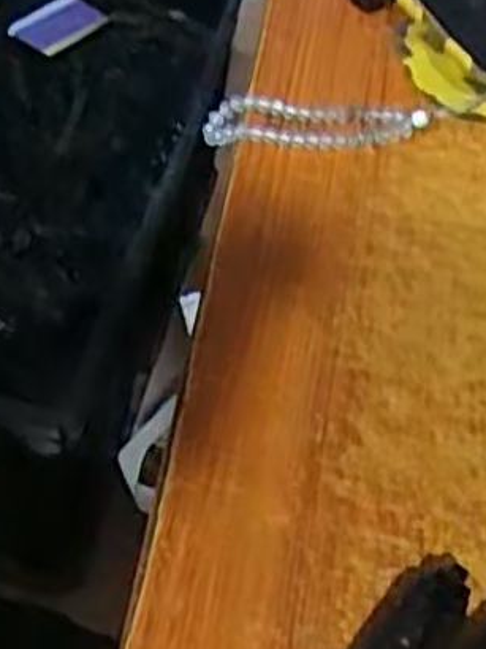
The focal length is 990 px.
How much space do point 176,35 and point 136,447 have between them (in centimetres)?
52.4

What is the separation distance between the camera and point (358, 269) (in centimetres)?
44.2

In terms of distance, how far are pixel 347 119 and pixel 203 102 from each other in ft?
1.801

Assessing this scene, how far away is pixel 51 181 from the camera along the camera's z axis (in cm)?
91.7

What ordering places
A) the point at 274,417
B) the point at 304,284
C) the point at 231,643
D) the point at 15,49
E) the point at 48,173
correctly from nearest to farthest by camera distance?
the point at 231,643 → the point at 274,417 → the point at 304,284 → the point at 48,173 → the point at 15,49

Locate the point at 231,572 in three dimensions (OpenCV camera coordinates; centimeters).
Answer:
(-0.4, 8.4, 34.9)

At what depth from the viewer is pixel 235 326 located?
411mm

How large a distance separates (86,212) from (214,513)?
558 mm

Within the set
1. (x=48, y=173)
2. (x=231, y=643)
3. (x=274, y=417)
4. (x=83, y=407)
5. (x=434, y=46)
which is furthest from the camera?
(x=48, y=173)

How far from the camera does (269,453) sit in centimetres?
37.7

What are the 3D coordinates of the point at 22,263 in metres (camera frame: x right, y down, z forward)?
(-0.185, -0.052, 0.826)

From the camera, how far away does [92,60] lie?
1.039m

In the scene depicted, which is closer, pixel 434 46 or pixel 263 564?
pixel 263 564

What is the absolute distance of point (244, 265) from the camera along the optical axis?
43.1 centimetres

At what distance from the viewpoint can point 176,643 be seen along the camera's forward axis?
334 mm

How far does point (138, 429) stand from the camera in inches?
28.99

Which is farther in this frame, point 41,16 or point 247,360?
point 41,16

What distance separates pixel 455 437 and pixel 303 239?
111 millimetres

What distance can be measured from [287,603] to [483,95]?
0.278 metres

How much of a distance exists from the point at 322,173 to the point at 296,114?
0.038m

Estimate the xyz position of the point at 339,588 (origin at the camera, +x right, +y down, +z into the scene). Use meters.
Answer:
(0.033, 0.090, 0.352)

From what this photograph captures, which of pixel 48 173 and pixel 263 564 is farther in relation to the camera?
pixel 48 173

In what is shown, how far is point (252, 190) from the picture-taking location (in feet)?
1.516
